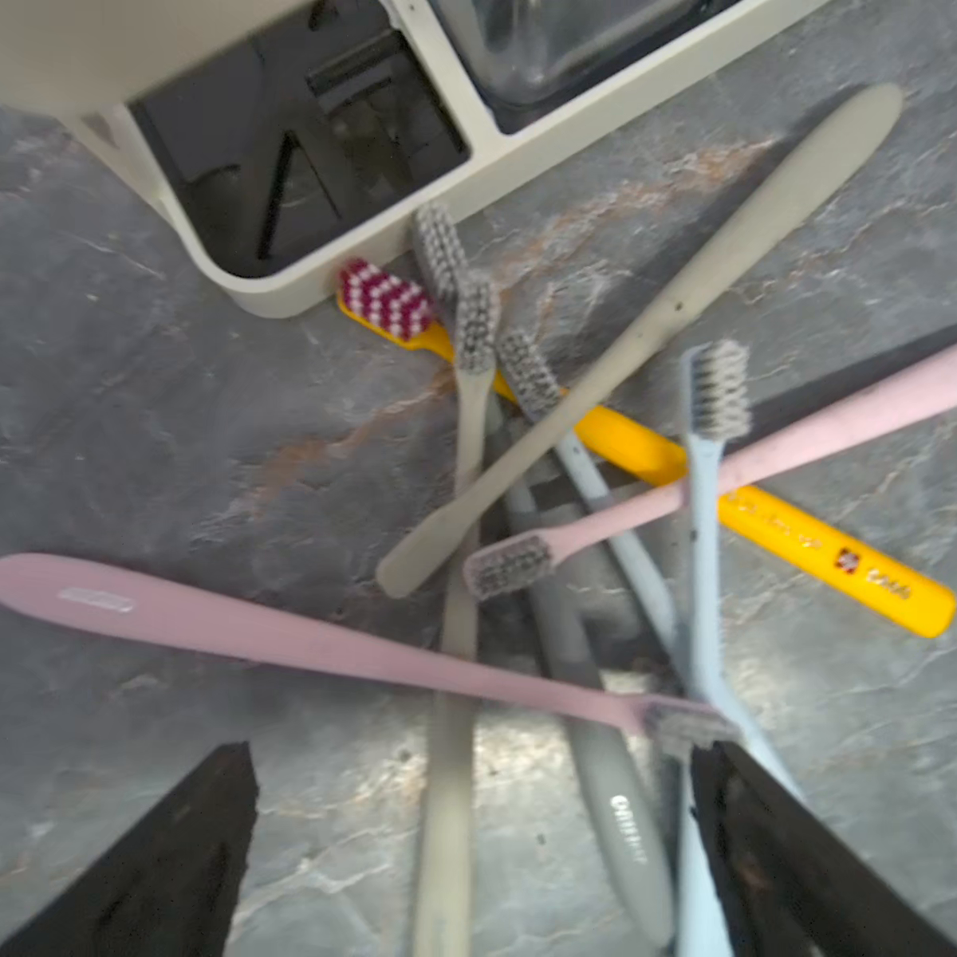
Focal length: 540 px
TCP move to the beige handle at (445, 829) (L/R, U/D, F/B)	5 millimeters left, then 54 millimeters down, then 24 millimeters forward
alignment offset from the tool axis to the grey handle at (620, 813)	41 millimeters right, then 52 millimeters down
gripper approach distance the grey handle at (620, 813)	26 millimeters
